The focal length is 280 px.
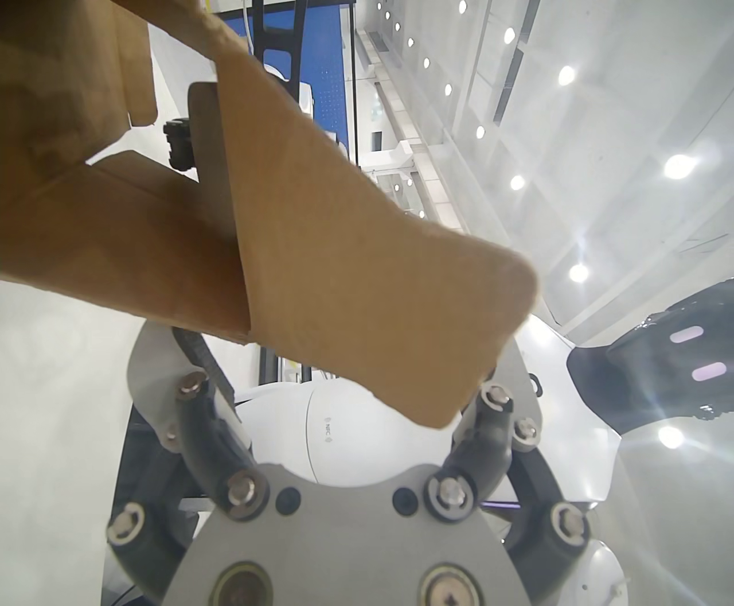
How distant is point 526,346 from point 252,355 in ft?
7.584

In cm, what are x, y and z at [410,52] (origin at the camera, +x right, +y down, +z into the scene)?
(131.8, -566.6, 578.1)

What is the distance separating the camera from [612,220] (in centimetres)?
320.7

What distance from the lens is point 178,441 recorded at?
7.3 centimetres

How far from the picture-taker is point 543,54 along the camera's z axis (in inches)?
133.63

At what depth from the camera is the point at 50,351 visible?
0.215 meters

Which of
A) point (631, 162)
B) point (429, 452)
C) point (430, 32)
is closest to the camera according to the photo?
point (429, 452)

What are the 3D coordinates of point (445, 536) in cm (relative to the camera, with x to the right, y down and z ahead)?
(1.8, 4.3, 5.0)

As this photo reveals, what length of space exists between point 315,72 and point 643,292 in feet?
14.152

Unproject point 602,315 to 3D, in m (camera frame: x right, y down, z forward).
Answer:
(3.409, 0.102, 3.554)

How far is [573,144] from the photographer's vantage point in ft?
11.191

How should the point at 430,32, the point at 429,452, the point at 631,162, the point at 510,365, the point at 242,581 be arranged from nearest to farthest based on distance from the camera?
the point at 242,581
the point at 510,365
the point at 429,452
the point at 631,162
the point at 430,32

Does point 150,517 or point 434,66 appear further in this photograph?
point 434,66

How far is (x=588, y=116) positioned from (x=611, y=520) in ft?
16.496

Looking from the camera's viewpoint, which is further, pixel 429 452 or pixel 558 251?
pixel 558 251

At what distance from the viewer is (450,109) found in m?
5.374

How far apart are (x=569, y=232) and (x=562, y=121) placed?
4.834 ft

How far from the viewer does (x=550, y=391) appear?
337mm

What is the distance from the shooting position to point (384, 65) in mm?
5900

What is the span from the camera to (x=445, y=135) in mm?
5603

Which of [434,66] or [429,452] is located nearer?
[429,452]

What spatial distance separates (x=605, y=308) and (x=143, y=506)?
488.2cm

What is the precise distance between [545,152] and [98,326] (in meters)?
5.195
